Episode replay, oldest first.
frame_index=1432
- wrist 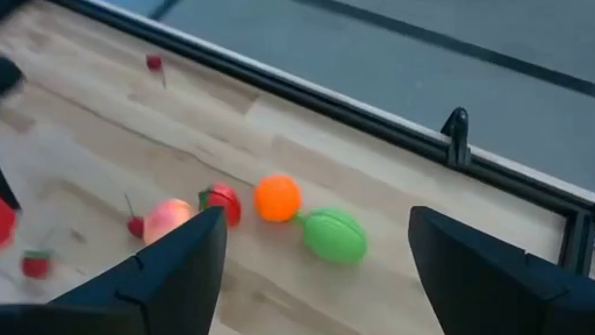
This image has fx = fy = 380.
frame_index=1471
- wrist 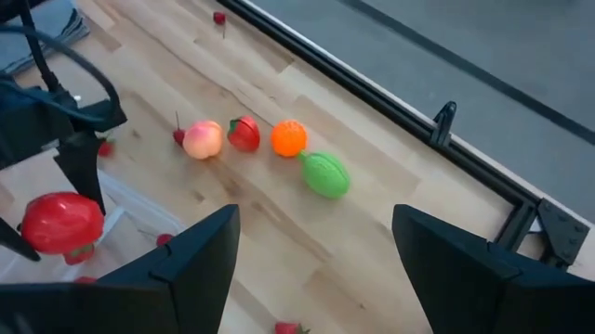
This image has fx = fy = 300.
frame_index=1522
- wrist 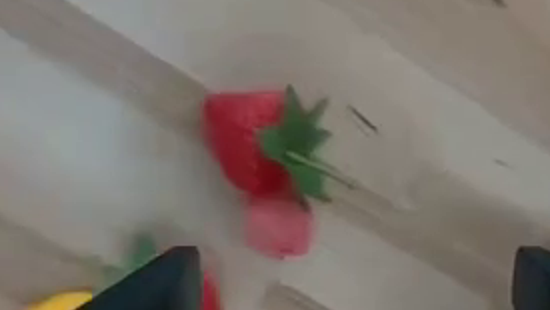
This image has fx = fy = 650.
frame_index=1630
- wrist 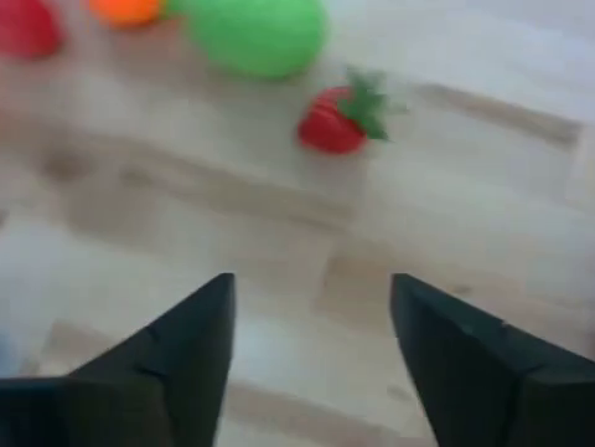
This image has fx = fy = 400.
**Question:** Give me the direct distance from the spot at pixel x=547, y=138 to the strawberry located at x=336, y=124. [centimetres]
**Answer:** 11.1

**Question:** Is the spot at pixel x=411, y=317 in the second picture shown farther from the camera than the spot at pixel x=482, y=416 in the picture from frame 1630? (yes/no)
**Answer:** yes

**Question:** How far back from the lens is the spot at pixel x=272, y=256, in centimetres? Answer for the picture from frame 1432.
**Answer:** 41.3

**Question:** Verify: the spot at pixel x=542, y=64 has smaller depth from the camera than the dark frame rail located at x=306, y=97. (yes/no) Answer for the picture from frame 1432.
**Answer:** no

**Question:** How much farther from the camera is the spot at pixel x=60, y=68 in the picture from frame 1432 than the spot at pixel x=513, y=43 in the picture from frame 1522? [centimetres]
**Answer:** 32.8

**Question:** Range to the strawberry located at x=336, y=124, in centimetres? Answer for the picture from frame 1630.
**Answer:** 19.5

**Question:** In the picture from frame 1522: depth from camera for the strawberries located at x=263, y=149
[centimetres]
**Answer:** 20.3

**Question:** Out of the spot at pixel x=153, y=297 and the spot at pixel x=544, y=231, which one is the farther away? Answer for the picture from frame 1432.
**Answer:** spot at pixel x=544, y=231

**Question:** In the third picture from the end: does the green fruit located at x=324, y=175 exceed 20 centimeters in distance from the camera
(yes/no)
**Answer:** yes

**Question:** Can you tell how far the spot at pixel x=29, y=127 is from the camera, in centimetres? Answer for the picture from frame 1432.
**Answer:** 49.8

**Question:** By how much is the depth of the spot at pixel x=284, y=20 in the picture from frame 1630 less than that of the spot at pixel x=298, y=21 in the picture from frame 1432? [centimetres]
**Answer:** 170.0

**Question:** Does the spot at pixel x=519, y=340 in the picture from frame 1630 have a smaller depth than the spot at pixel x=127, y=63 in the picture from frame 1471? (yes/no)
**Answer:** yes

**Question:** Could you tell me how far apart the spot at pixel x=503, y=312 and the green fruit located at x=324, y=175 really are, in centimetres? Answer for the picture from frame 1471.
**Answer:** 32.6

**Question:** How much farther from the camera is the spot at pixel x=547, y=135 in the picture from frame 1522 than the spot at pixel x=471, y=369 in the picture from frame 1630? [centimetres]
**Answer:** 15.2

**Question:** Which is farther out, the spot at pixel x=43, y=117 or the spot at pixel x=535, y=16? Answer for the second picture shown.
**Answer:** spot at pixel x=535, y=16

